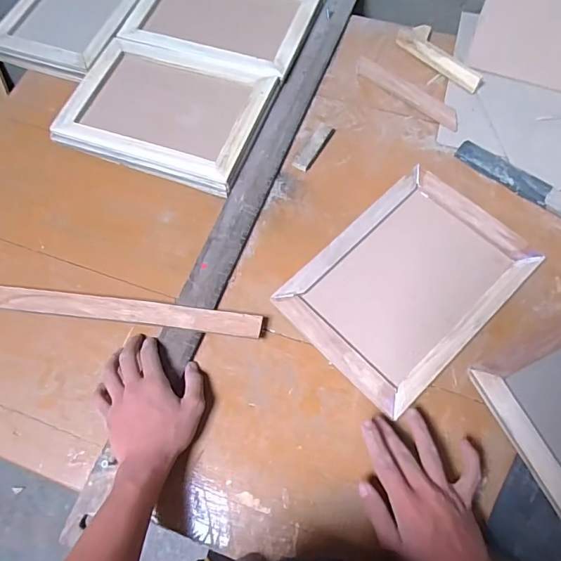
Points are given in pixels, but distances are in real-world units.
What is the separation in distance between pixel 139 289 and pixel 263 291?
0.168 meters

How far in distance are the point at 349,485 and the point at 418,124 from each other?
1.709 feet

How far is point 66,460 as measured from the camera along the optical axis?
531mm

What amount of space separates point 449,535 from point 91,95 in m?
0.746

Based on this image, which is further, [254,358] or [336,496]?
[254,358]

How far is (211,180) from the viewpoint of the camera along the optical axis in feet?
2.069

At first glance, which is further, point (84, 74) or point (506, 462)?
point (84, 74)

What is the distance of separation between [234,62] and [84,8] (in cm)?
32.5

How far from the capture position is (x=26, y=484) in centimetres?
127.1

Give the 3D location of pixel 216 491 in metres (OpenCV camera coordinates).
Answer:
(-0.071, 0.237, 0.509)

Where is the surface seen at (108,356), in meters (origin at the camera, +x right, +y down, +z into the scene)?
(-0.217, 0.096, 0.571)

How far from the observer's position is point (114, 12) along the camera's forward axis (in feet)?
2.611

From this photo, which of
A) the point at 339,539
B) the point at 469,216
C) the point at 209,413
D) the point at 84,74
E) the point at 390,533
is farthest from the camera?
the point at 84,74

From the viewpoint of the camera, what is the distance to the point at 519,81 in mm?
709

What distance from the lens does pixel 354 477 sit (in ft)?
1.665

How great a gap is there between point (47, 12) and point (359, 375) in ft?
2.684

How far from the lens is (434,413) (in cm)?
53.4

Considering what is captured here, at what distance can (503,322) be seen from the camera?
0.572 metres

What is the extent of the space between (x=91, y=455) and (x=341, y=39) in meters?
0.733

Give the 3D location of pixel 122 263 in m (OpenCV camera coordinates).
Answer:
(-0.218, -0.023, 0.627)

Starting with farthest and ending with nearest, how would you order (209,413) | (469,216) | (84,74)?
(84,74) → (469,216) → (209,413)

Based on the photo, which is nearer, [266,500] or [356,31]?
[266,500]

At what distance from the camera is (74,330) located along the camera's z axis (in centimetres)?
58.7
